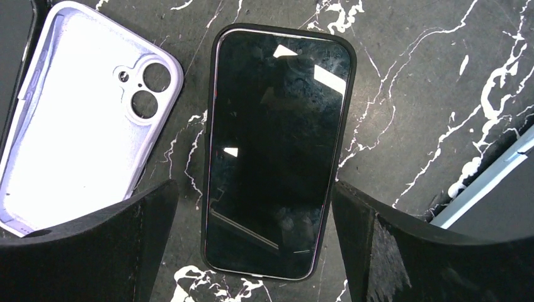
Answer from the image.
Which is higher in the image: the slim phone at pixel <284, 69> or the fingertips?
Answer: the slim phone at pixel <284, 69>
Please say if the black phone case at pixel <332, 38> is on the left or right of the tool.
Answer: right
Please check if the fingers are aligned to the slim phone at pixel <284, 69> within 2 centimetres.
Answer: no
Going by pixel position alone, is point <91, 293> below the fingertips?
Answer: yes
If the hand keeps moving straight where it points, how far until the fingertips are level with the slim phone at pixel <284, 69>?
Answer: approximately 0.041 metres
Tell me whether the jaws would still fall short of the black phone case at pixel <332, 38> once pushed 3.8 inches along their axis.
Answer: no
